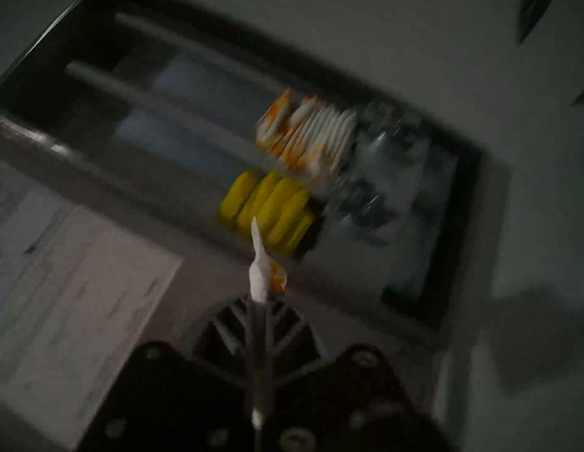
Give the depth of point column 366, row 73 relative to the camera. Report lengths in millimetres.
487 millimetres
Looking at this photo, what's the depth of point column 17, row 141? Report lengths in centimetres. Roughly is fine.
30 centimetres
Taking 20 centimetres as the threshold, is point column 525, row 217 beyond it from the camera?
yes
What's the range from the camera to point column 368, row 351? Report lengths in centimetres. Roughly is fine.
8 centimetres
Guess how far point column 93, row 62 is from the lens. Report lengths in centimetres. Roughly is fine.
42 centimetres
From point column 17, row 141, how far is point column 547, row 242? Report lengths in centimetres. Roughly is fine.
81 centimetres
